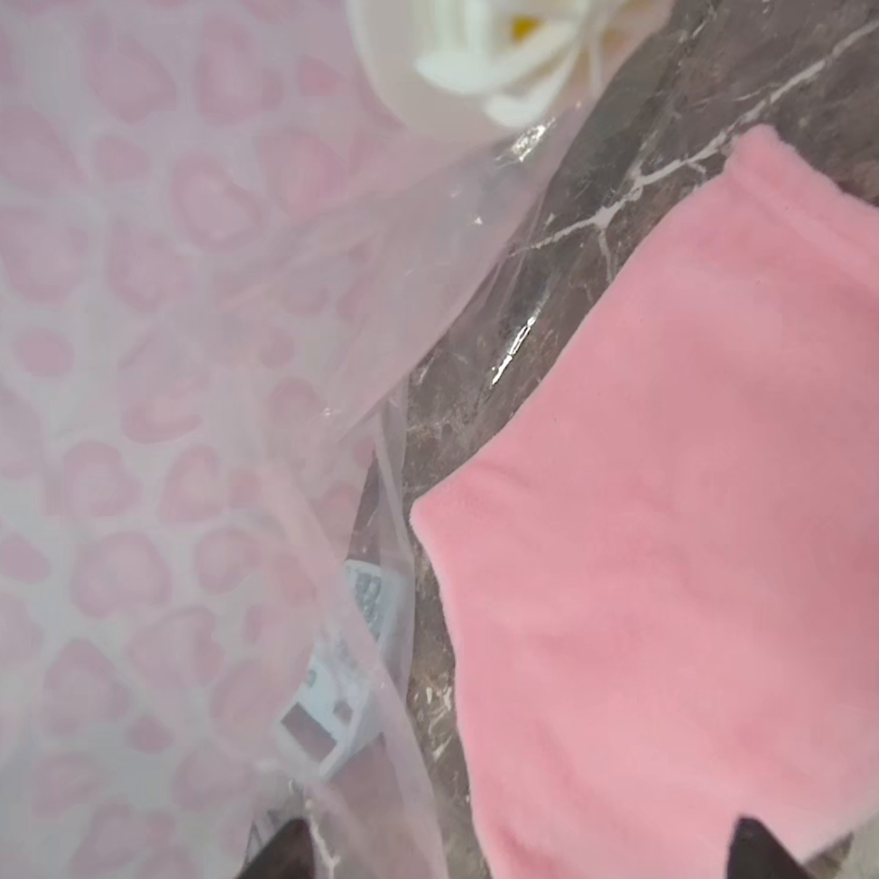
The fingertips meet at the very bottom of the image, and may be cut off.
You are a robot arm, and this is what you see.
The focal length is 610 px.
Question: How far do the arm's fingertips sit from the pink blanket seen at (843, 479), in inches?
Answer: 5.7

